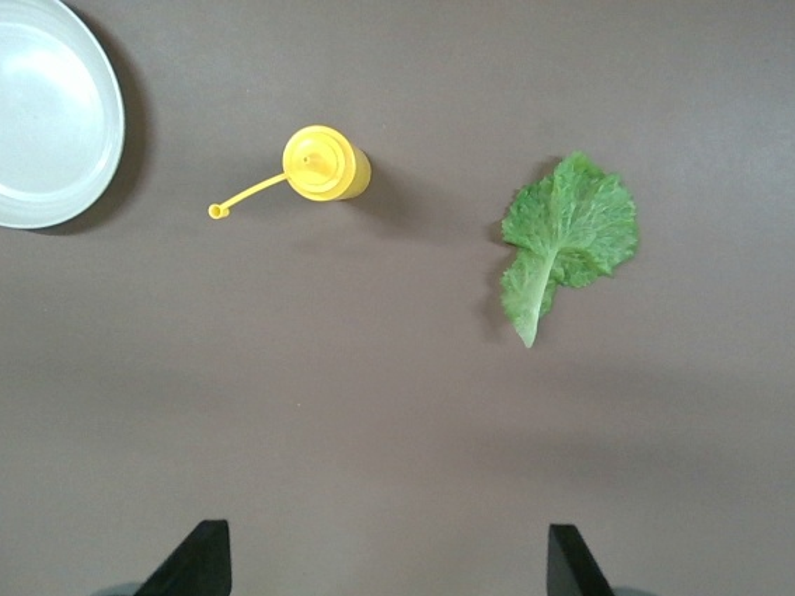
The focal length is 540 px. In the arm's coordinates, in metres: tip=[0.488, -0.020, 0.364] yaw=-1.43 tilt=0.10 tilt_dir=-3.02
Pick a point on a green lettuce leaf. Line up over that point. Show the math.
Green lettuce leaf: at (571, 225)
Where the gripper would land: (415, 317)
Error right in the image ≈ 0.141 m
Error up in the image ≈ 0.086 m
Image right, in the arm's axes = (cos(yaw), sin(yaw)) = (cos(-1.43), sin(-1.43)) = (0.140, -0.990)
Image up, in the arm's axes = (-sin(yaw), cos(yaw)) = (0.990, 0.140)
Move = error right · image right + error up · image up = 0.141 · (0.140, -0.990) + 0.086 · (0.990, 0.140) = (0.105, -0.128) m
Goal = tip + move = (0.488, -0.020) + (0.105, -0.128) = (0.593, -0.148) m
Length of the move = √(0.105² + (-0.128)²) = 0.166 m
Already lined up (within 0.02 m)? 0.166 ≥ 0.02, so no
